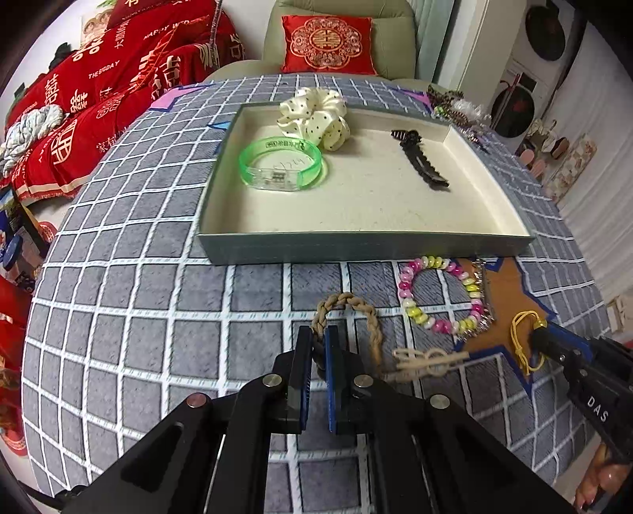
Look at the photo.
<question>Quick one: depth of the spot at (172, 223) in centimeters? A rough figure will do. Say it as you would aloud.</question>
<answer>Eighteen centimetres</answer>
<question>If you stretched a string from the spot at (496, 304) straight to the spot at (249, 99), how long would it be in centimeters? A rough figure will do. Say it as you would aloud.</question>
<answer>Forty-four centimetres</answer>
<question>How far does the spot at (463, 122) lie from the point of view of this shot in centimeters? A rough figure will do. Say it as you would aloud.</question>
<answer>Thirty-five centimetres</answer>
